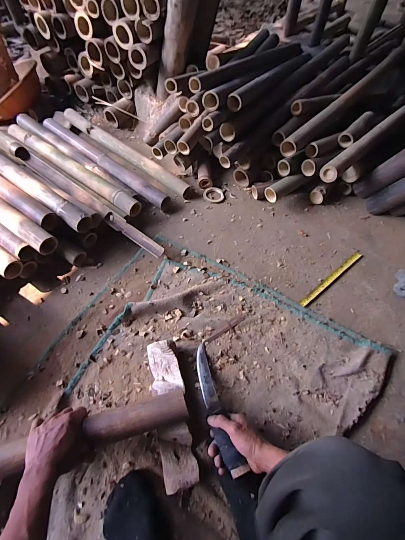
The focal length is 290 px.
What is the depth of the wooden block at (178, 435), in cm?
65.3
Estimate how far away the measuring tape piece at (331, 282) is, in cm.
89.4
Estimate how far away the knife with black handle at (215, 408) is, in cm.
64.8
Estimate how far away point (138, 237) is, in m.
0.874
